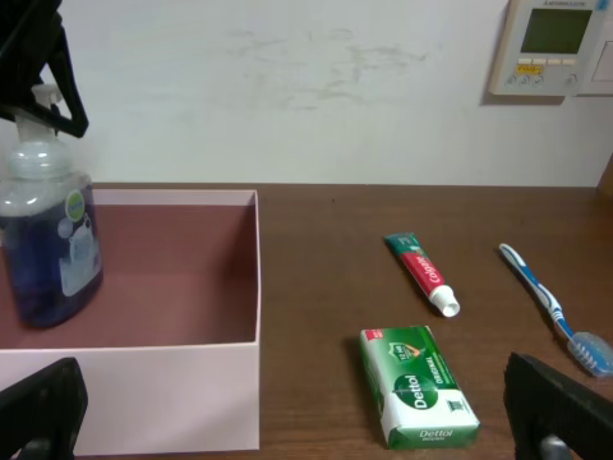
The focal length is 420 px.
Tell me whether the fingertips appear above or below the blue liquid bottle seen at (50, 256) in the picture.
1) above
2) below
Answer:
2)
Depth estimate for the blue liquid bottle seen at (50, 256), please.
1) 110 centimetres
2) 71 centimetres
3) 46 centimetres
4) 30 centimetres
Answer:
4)
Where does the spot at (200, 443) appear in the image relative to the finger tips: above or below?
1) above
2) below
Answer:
2)
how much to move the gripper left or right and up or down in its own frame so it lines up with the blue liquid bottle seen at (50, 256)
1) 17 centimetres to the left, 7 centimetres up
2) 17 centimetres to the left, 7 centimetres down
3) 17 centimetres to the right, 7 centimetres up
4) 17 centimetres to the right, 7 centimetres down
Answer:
2)
